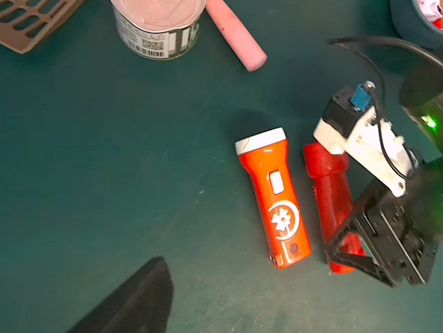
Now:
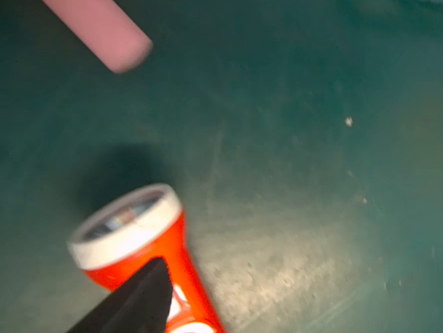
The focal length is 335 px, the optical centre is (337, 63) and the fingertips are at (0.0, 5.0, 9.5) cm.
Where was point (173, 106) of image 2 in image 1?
[273, 94]
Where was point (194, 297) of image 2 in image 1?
[288, 188]
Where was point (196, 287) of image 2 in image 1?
[289, 184]
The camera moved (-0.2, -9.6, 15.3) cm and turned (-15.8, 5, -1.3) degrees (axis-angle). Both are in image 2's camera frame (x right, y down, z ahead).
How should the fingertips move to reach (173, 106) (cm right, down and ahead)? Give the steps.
Match in image 1: (273, 94)
Lens distortion: small
With the camera's turn undone = (273, 94) rotated by (15.8, -5, 1.3) degrees = (241, -1)
Parallax in y = -1 − 106 = -107 px
Pixels from centre = -1 − 63 = -64 px
Depth = (focal length × move down − pixels from centre × move ahead) ÷ parallax = (335 × (-9.6) − (-64) × 15.3) ÷ (-107) = (-3216 − (-979.2)) ÷ (-107) = -2236.8 ÷ (-107) = 20.9 cm
Right of the camera ≈ -10.3 cm
Down from the camera ≈ 2.5 cm
Offset = (right, down, depth) − fingertips = (-10.3, 2.5, 20.9) − (0.0, 5.0, 9.5) = (-10.3, -2.5, 11.4) cm
Between the fingers? no
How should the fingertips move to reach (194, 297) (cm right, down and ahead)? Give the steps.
Match in image 1: (288, 188)
Lens distortion: small
With the camera's turn undone = (288, 188) rotated by (15.8, -5, 1.3) degrees = (260, 90)
Parallax in y = 90 − 297 = -207 px
Pixels from centre = 90 − 63 = 27 px
Depth = (focal length × move down − pixels from centre × move ahead) ÷ parallax = (335 × (-9.6) − 27 × 15.3) ÷ (-207) = (-3216 − 413.1) ÷ (-207) = -3629.1 ÷ (-207) = 17.5 cm
Right of the camera ≈ -7.5 cm
Down from the camera ≈ 11.4 cm
Offset = (right, down, depth) − fingertips = (-7.5, 11.4, 17.5) − (0.0, 5.0, 9.5) = (-7.5, 6.4, 8.0) cm
Between the fingers? no
